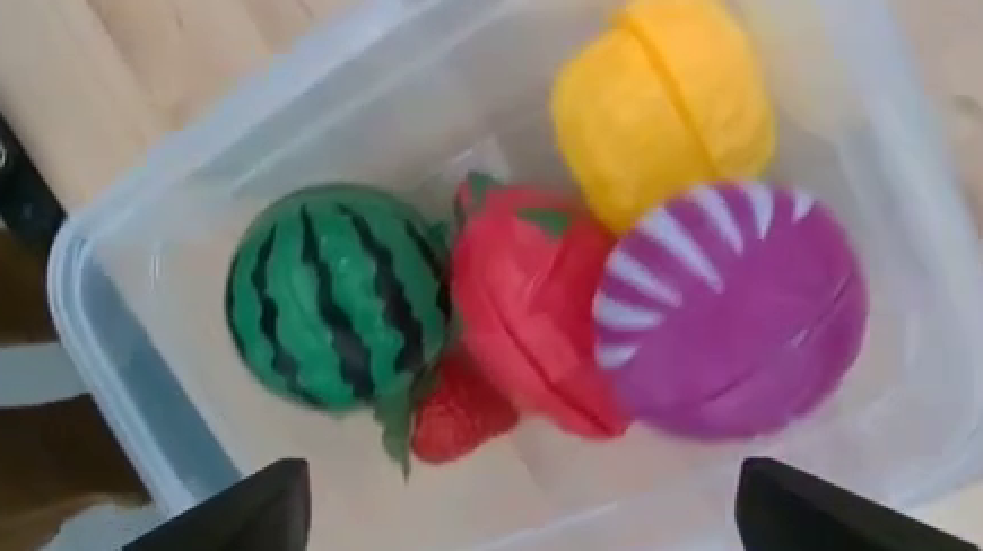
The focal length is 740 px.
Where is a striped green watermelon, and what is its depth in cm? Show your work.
Pixel: (335, 296)
Opposite edges: (337, 186), (337, 409)
Size in pixels = 409 - 186 = 223 px
Actual size ≈ 5.8 cm
Distance from the camera = focal length · actual size / size in pixels = 740 · 5.8 / 223 = 19.2 cm
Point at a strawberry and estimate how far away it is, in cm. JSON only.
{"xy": [459, 412], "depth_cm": 21.0}
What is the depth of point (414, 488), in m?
0.258
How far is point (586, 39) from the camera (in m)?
0.197
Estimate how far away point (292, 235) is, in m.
0.181
